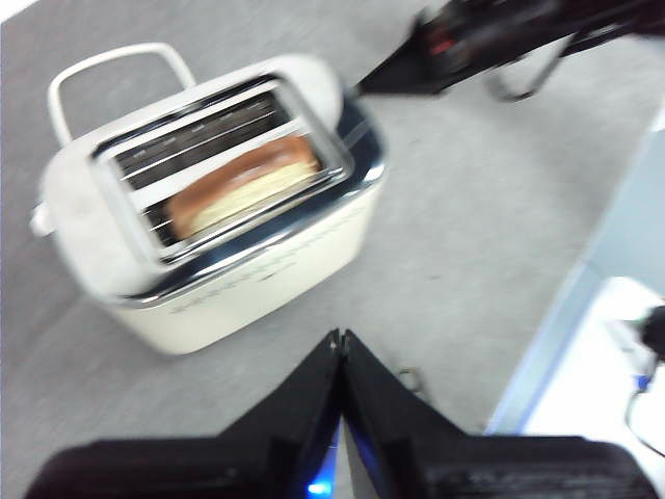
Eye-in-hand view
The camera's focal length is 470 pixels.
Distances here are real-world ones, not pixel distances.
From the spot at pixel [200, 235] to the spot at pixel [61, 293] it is 25.4 cm.
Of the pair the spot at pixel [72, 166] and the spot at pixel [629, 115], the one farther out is the spot at pixel [629, 115].
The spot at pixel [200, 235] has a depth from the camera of 33.7 cm.
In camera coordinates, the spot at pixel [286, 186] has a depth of 35.1 cm.
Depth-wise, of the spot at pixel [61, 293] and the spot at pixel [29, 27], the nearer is the spot at pixel [61, 293].
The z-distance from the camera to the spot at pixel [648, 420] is 49.5 cm.
